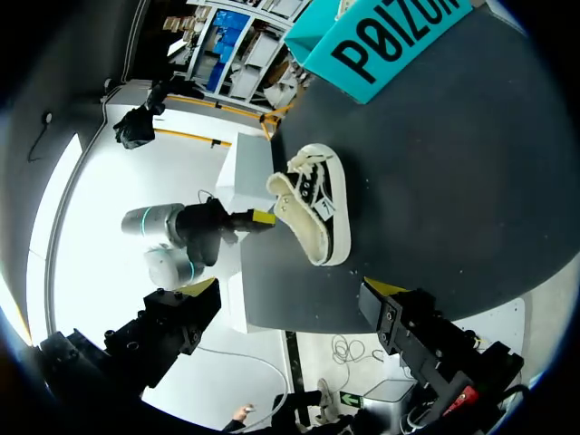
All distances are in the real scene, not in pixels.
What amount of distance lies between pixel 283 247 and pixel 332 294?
0.729ft

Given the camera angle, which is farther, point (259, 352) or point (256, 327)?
point (259, 352)

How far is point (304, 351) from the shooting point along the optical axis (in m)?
1.459

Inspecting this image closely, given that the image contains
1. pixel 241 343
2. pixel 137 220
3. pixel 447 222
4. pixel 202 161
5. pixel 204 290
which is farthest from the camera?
pixel 202 161

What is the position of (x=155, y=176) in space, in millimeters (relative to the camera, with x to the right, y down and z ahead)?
(-1364, -390, 1524)

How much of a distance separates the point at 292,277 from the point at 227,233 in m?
0.221

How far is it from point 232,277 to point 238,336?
1.812 feet

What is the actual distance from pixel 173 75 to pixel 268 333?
336.8 cm

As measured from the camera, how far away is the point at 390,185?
268 mm

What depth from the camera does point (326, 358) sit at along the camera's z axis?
122.3cm

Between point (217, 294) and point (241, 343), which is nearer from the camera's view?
point (217, 294)

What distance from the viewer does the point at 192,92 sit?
1.586 meters

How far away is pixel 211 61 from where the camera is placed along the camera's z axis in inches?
82.74

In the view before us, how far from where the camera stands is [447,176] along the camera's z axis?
0.185 m

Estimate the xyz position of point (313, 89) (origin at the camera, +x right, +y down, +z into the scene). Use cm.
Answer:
(6.5, -39.3, 50.0)

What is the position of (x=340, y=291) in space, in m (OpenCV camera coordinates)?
(0.089, 0.141, 0.328)

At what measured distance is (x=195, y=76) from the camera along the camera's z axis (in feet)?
6.408

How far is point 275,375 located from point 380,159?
1.946 meters

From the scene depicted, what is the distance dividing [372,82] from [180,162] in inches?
77.35

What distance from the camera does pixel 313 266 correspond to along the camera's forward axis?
40.6 centimetres

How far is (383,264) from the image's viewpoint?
0.260m

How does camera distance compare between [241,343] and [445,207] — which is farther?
[241,343]

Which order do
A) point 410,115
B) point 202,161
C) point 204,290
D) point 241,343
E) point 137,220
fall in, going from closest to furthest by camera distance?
point 204,290, point 410,115, point 137,220, point 241,343, point 202,161
